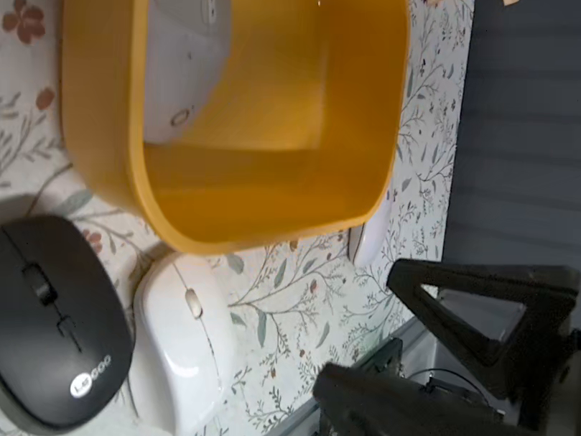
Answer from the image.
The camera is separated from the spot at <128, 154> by 16.2 cm.
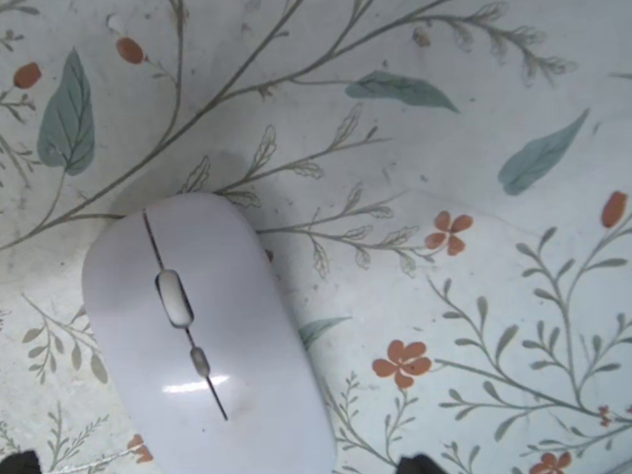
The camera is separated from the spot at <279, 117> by 13.3 cm.
